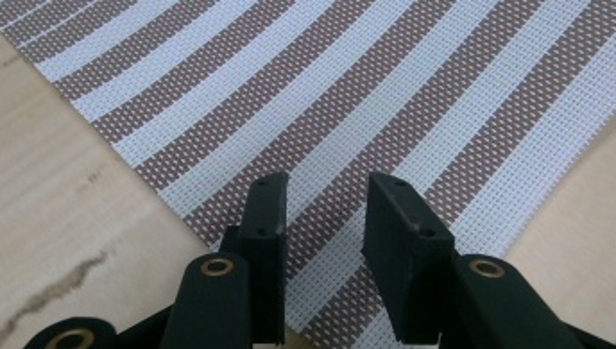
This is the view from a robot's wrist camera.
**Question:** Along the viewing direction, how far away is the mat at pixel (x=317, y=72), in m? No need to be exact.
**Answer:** 0.14 metres.

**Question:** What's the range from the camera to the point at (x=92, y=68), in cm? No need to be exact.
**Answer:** 13 centimetres.

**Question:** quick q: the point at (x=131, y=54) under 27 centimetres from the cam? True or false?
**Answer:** True.

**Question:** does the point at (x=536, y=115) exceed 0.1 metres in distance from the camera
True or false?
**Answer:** True.

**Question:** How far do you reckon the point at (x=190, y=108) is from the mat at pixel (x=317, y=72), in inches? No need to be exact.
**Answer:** 2 inches.

